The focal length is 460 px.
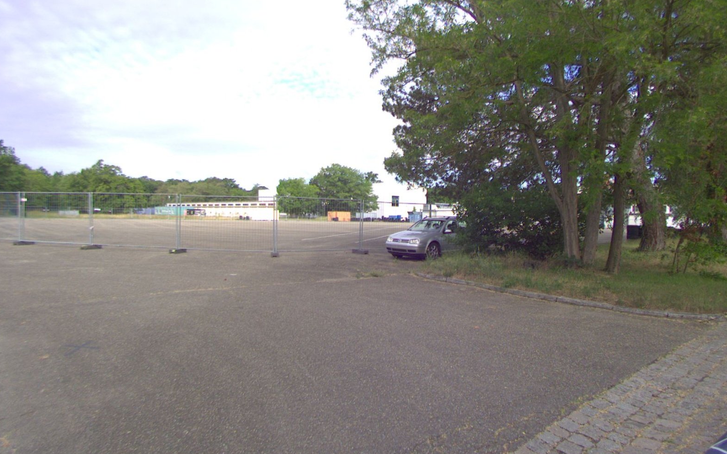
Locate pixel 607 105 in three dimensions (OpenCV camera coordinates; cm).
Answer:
(583, -278, 1099)

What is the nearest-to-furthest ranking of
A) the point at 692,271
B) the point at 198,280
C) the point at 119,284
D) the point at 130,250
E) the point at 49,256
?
the point at 119,284, the point at 198,280, the point at 692,271, the point at 49,256, the point at 130,250

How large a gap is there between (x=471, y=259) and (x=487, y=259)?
0.72 m

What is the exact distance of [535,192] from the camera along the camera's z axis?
46.6ft

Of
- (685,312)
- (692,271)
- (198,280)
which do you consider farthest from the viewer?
(692,271)

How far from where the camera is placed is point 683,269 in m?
11.8

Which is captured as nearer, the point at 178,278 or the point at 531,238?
the point at 178,278

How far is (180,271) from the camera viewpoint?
36.5 feet

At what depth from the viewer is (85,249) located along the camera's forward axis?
53.2 ft

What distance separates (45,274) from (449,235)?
10.4 meters

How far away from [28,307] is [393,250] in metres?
10.6

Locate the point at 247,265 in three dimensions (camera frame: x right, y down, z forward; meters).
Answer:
(-3.19, 1.03, 12.63)

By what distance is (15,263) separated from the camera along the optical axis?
11.9 metres

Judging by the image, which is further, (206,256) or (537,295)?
(206,256)

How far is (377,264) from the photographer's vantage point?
1385 centimetres

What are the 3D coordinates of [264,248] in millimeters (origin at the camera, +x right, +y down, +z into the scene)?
(-3951, 821, 18293)

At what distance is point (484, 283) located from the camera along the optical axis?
398 inches

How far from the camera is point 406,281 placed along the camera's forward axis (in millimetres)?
10721

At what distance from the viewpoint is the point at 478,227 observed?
13.1 metres

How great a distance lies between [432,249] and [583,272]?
542 cm

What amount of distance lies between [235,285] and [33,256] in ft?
27.6

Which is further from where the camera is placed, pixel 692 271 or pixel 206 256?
pixel 206 256

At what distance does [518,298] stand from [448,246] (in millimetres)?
5188
